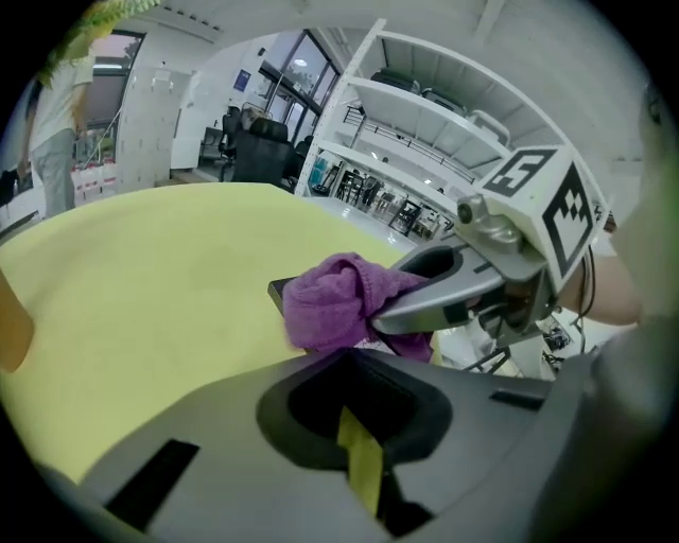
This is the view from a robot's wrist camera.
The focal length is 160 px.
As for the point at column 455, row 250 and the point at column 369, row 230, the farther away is the point at column 369, row 230.
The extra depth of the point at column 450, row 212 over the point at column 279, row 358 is 69 centimeters.
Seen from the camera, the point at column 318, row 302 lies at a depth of 11 centimeters.
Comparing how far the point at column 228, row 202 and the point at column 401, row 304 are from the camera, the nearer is the point at column 401, row 304.
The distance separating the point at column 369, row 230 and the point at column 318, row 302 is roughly 102 centimeters.
